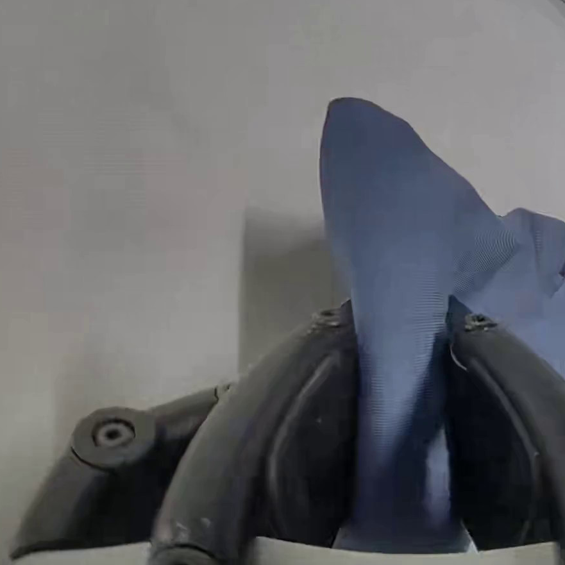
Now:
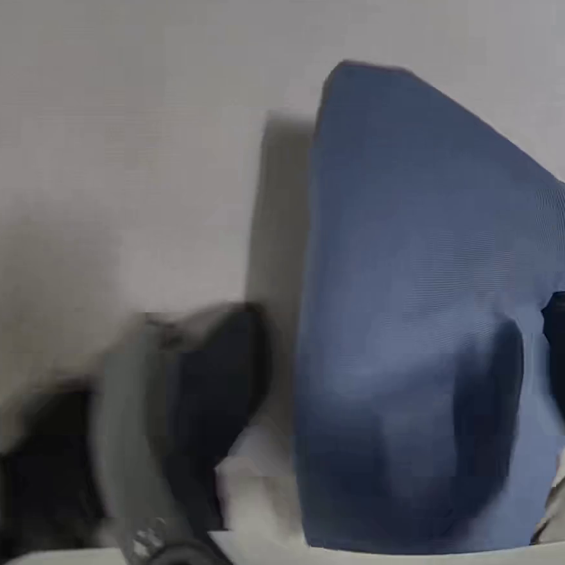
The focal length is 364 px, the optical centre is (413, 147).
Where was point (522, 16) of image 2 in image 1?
[545, 105]
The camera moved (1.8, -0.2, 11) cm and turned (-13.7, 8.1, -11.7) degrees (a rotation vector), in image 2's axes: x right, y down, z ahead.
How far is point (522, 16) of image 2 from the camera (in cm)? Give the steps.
In image 1: (545, 105)
Lens distortion: too large to triangulate
Estimated depth ≈ 32.8 cm
